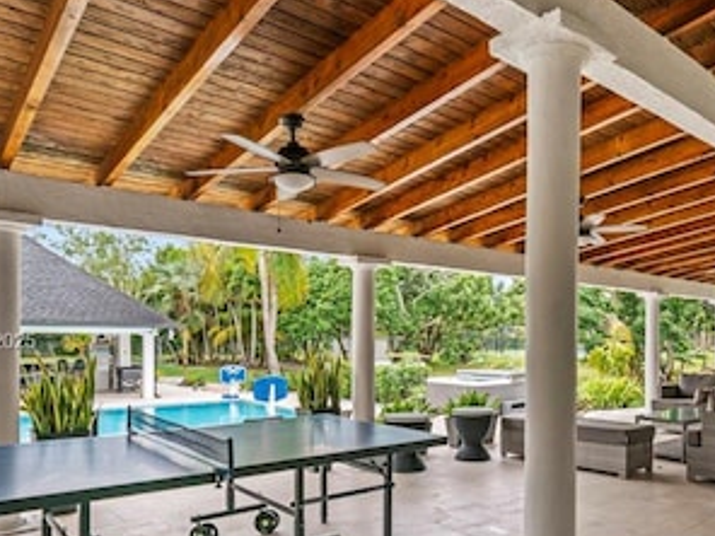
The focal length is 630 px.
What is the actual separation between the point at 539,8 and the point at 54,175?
15.0 feet

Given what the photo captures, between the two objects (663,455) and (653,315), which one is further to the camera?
(653,315)

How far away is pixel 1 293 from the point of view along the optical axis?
19.4ft

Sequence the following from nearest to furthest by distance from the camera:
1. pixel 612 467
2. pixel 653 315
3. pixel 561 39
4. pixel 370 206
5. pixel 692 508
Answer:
pixel 561 39 < pixel 692 508 < pixel 612 467 < pixel 370 206 < pixel 653 315

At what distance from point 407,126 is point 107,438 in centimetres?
320

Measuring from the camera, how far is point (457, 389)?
522 inches

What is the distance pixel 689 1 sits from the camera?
133 inches

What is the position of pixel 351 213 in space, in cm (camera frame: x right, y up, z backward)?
(3, 59, -753)

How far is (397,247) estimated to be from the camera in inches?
316

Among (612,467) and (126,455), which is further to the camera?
(612,467)

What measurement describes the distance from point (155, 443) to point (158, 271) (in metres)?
20.9

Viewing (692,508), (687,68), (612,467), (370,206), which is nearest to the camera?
(687,68)

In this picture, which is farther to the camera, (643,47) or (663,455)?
(663,455)

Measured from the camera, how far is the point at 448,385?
1356cm

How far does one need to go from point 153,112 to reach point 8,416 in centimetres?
282

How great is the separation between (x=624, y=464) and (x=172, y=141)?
207 inches

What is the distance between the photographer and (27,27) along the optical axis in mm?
4428

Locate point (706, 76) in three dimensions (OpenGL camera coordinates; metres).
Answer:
(2.30, 1.27, -3.87)

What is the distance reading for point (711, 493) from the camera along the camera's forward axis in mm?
5266

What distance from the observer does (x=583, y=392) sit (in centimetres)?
1375

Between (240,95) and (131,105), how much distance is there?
2.58 feet

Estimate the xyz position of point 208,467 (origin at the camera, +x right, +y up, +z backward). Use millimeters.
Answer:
(-722, -1049, -3427)

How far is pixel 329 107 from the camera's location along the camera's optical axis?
16.9 ft
